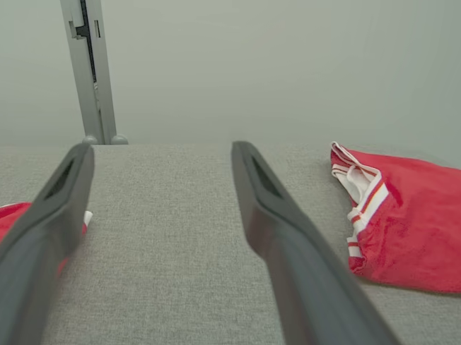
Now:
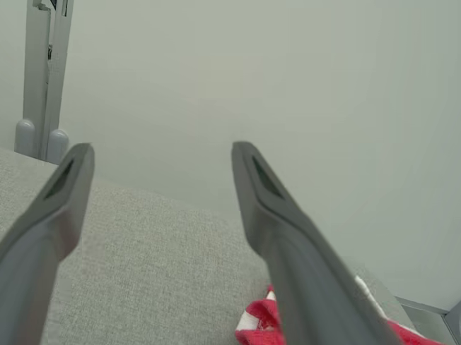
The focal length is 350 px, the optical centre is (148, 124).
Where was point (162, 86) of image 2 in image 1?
[194, 68]
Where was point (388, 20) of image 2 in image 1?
out of view
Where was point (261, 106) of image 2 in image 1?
[282, 56]
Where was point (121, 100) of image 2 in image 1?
[163, 91]
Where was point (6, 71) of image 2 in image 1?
[62, 99]
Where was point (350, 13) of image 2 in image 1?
out of view
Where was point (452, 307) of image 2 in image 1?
out of view
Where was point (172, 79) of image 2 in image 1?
[200, 59]
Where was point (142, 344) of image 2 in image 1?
hidden
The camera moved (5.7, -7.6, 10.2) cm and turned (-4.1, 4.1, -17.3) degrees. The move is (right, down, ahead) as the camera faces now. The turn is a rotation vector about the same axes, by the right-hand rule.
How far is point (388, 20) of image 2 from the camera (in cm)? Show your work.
Same point in image 1: out of view, so can't triangulate
Estimated depth: about 51.2 cm
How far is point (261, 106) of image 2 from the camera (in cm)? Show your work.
Same point in image 1: (282, 56)
Lens distortion: small
Corrected for the turn = (282, 56) rotated by (4.1, -4.1, 17.3) degrees = (273, 71)
Parallax in y = 71 - 106 = -35 px
Pixels from centre = 71 - 124 = -53 px
Depth = (focal length * move down - pixels from centre * move ahead) / parallax = (350 * (-7.6) - (-53) * 10.2) / (-35) = (-2660 - (-540.6)) / (-35) = -2119.4 / (-35) = 60.6 cm
